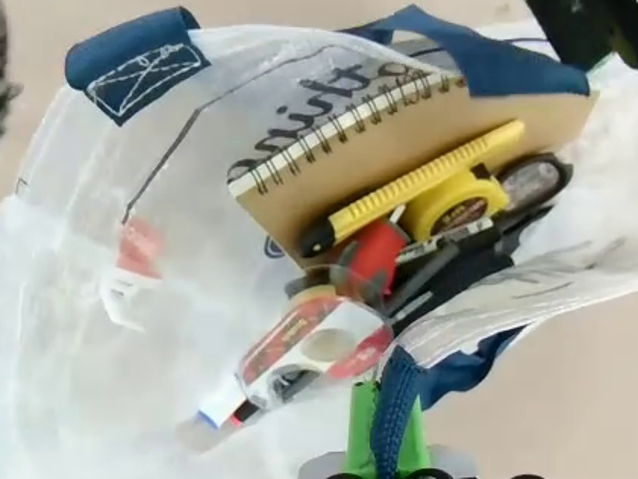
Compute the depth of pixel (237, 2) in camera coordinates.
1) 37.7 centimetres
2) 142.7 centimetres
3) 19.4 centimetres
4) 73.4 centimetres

1

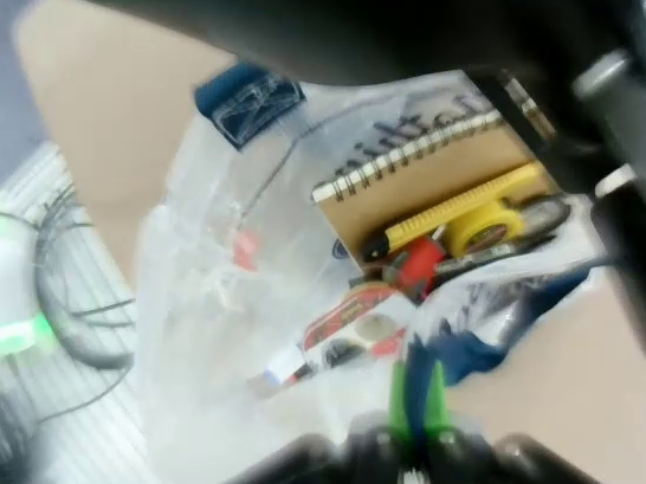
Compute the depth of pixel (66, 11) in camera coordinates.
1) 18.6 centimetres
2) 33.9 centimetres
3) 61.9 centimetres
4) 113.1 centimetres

2

